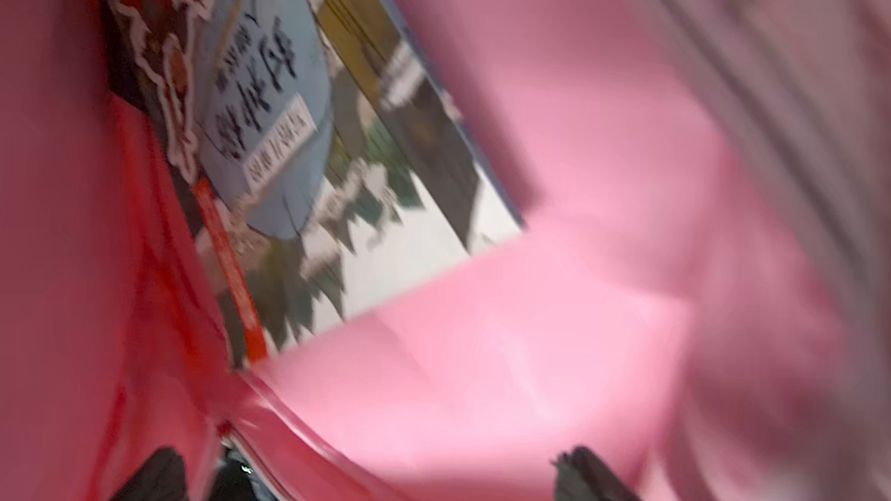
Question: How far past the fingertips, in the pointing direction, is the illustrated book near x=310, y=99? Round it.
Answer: Estimated 4 inches.

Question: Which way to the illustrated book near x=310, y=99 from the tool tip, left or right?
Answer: Should be left.

